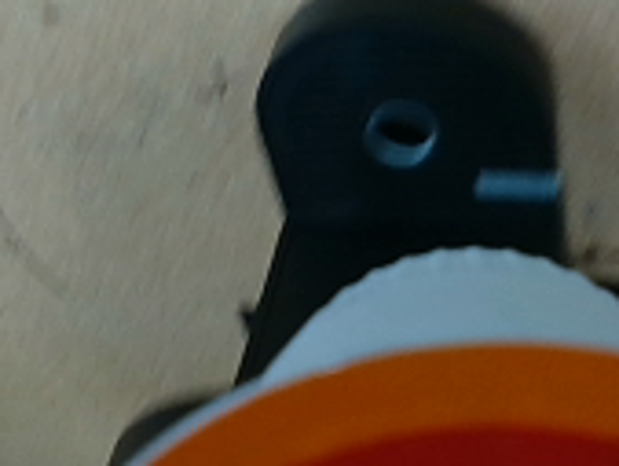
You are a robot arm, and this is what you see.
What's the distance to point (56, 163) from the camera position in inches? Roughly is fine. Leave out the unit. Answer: 21
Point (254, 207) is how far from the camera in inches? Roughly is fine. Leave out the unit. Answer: 21
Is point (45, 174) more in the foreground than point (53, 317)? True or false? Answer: true
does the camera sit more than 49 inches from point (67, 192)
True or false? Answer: false
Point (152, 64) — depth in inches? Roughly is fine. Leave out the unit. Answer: 19
